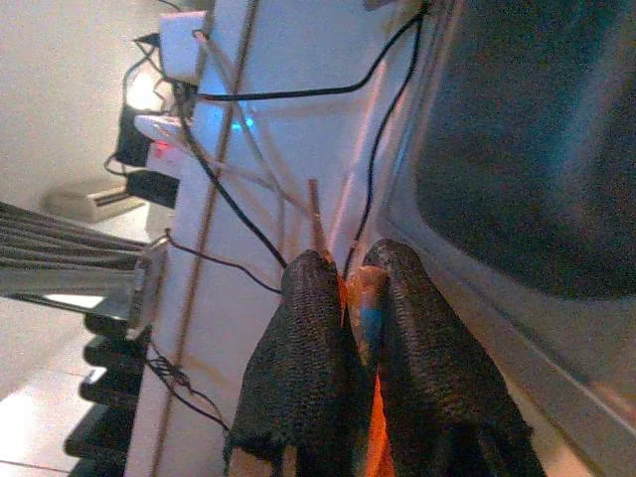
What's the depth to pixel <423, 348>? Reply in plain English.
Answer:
In camera coordinates, pixel <423, 348> has a depth of 6 cm.
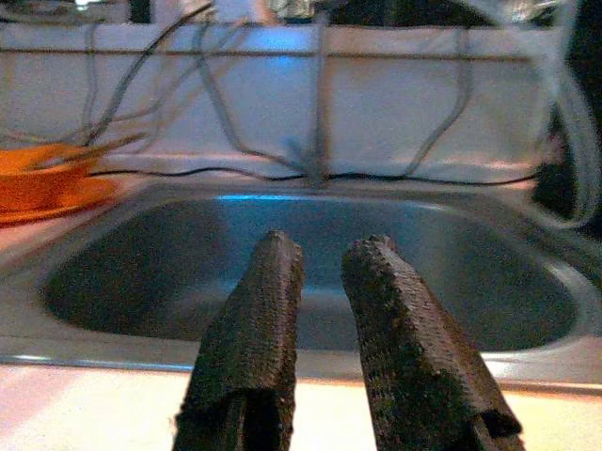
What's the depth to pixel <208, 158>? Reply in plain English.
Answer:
In camera coordinates, pixel <208, 158> has a depth of 64 cm.
